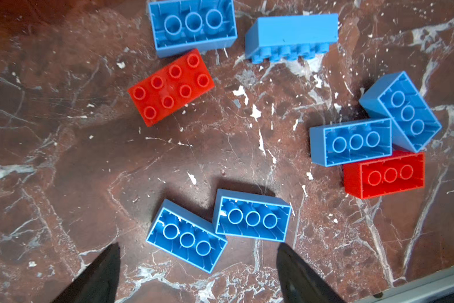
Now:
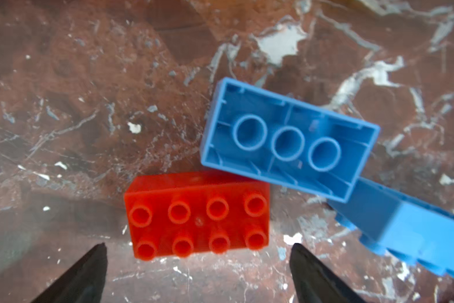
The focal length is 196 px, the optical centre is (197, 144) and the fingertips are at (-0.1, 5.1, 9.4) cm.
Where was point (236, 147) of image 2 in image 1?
[169, 35]
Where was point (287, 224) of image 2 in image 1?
[230, 83]
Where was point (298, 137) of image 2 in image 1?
[197, 17]
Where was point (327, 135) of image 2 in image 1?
[210, 9]
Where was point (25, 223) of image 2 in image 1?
[83, 152]
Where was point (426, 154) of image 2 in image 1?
[285, 4]
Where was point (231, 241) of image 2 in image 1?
[191, 87]
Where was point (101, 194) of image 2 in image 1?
[118, 113]
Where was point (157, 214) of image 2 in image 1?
[147, 88]
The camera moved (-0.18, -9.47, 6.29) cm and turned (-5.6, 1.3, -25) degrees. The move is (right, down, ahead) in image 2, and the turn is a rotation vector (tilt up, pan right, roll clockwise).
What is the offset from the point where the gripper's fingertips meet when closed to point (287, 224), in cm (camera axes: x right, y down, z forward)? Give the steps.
In image 1: (230, 83)
Lens distortion: small
Corrected for the turn = (230, 83) rotated by (5.6, -1.3, 25) degrees = (254, 82)
Parallax in y = 82 - 224 = -142 px
Pixels from centre = 82 - 144 = -62 px
Depth = (focal length * move down - pixels from centre * move ahead) / parallax = (196 * (-9.47) - (-62) * 6.29) / (-142) = (-1856.12 - (-389.98)) / (-142) = -1466.14 / (-142) = 10.3 cm
Right of the camera: about 4.8 cm
Down from the camera: about 4.0 cm
From the fingertips = (right, down, depth) - fingertips = (4.8, 4.0, 10.3) - (-0.1, 5.1, 9.4) = (4.9, -1.1, 0.9) cm
Is that point where the fingertips would close? maybe
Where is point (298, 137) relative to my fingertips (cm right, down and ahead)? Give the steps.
In image 1: (197, 17)
Lens distortion: small, but non-square pixels can throw off triangulation
Depth by eye: about 7.8 cm
Right of the camera = (x - centre x) * depth / focal length = (298 - 197) * 7.8 / 196 = 4.0 cm
Down from the camera = (y - centre y) * depth / focal length = (137 - 144) * 7.8 / 196 = -0.3 cm
From the fingertips = (right, down, depth) - fingertips = (4.0, -0.3, 7.8) - (-0.1, 5.1, 9.4) = (4.1, -5.4, -1.6) cm
Is that point where the fingertips would close? no
